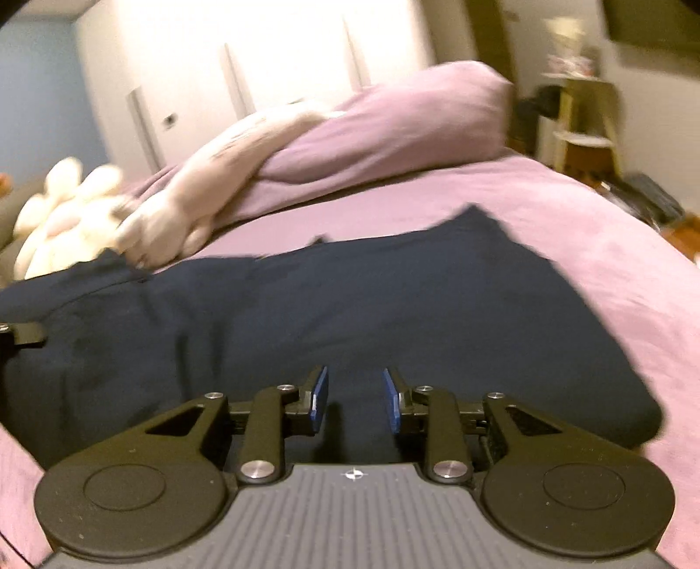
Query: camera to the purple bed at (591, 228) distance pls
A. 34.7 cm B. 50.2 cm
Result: A. 34.7 cm
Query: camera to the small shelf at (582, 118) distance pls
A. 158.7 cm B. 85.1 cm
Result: A. 158.7 cm
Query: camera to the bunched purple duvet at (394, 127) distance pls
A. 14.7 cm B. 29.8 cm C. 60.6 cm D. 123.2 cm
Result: C. 60.6 cm
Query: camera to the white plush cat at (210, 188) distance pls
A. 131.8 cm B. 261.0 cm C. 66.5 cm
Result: C. 66.5 cm
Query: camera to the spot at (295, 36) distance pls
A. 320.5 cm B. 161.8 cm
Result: B. 161.8 cm
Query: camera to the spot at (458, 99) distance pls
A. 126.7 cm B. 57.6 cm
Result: B. 57.6 cm
